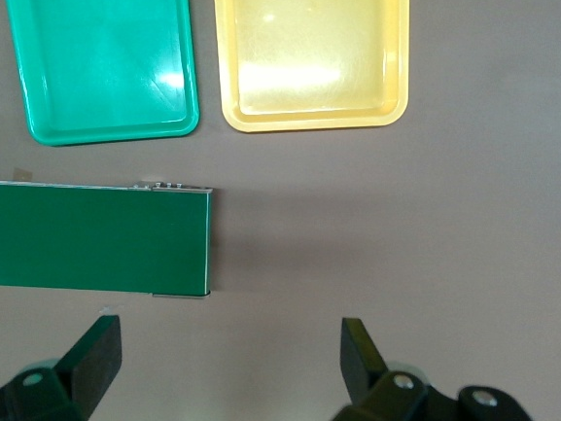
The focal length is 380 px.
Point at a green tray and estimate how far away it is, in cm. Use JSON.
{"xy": [99, 22], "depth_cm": 54.2}
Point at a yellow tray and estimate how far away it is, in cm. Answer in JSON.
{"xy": [311, 25], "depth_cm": 54.0}
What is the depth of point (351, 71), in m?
0.550
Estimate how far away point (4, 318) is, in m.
0.621
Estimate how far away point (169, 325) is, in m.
0.620
